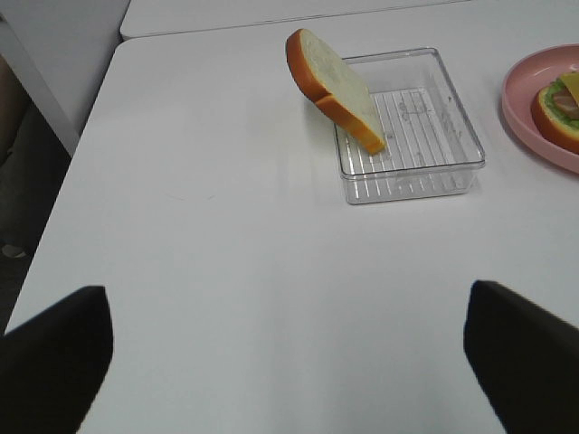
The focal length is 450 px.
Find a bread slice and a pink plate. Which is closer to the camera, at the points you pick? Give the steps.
Bread slice: at (324, 77), depth ≈ 43.4 cm
Pink plate: at (537, 70), depth ≈ 53.0 cm
Comparison: 43.4 < 53.0
Closer: bread slice
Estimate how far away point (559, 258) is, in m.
0.390
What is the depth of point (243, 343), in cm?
36.7
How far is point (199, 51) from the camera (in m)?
0.655
